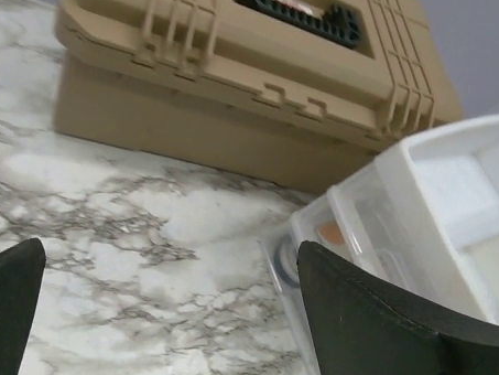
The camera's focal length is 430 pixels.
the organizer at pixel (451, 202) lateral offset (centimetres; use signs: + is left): -25.2
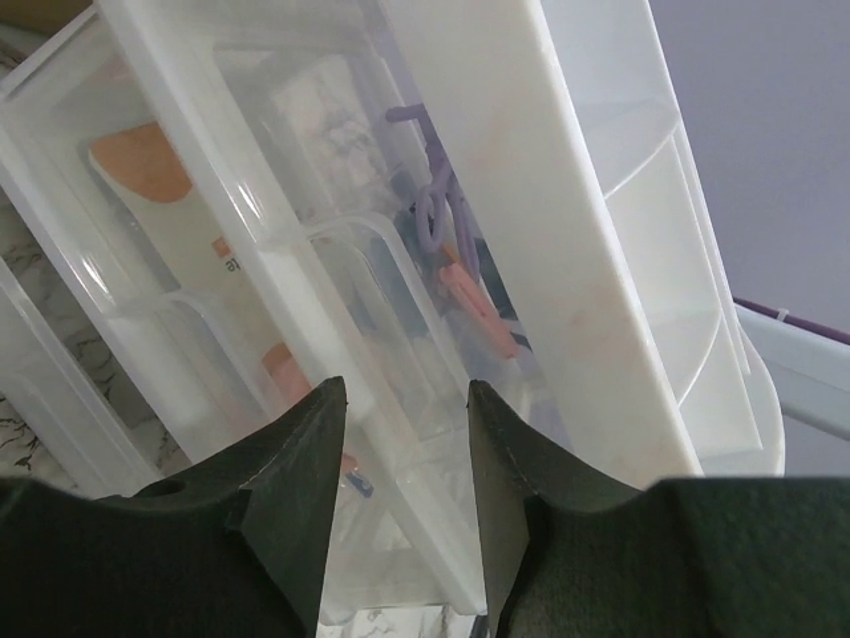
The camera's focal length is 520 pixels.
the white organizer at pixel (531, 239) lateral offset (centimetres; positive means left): -3.0
